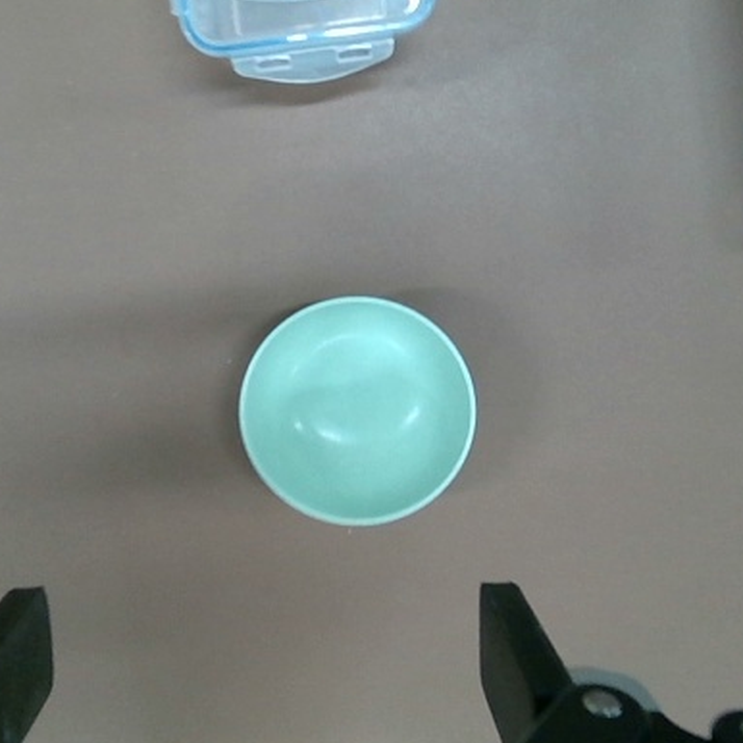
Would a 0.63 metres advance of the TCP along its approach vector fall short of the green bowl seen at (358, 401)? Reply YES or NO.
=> NO
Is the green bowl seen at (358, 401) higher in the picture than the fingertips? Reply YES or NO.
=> YES
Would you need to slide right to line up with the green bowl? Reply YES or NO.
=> YES
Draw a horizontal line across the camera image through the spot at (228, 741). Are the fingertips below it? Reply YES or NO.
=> NO
